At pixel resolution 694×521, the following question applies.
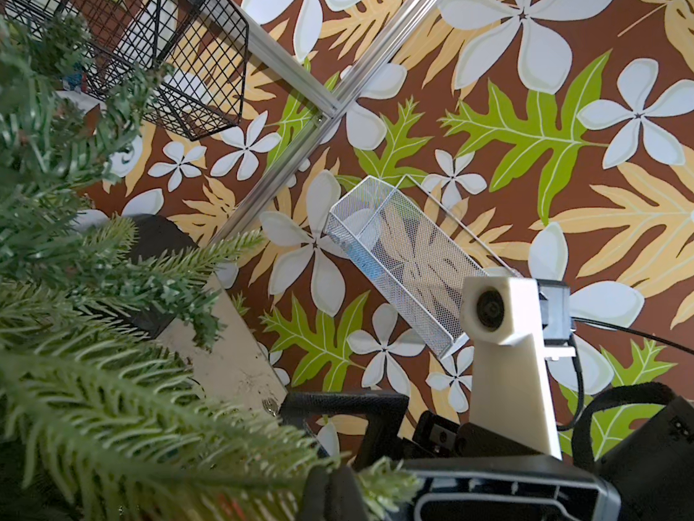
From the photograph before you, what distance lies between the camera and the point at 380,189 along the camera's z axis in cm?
73.8

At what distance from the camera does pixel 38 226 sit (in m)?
0.124

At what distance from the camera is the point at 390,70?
2.536ft

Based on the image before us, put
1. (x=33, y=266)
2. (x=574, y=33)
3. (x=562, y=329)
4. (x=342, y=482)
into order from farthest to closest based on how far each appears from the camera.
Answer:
1. (x=574, y=33)
2. (x=562, y=329)
3. (x=33, y=266)
4. (x=342, y=482)

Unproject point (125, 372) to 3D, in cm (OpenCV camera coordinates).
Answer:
(-5.6, 2.7, 10.3)

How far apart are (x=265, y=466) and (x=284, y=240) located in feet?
2.522

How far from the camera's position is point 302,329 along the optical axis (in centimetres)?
82.6

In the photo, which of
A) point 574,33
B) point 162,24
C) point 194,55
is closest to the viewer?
point 162,24

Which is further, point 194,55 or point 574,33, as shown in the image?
point 574,33

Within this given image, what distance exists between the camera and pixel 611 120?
617 millimetres

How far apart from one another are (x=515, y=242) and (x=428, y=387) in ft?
0.872

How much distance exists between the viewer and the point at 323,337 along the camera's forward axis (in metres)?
0.805

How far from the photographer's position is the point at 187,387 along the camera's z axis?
0.364 ft

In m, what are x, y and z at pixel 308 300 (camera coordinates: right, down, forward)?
(-0.079, 0.074, 0.823)

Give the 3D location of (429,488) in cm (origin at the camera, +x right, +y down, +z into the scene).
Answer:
(2.6, 6.7, 13.2)

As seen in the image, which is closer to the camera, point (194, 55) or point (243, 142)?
point (194, 55)

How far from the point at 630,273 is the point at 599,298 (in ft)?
0.166

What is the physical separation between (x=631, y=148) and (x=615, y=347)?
0.264 metres

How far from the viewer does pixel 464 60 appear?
0.716m

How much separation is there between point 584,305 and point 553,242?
9.6cm

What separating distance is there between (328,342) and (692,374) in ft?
1.781

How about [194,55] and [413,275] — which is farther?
[413,275]

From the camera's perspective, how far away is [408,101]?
75.4cm
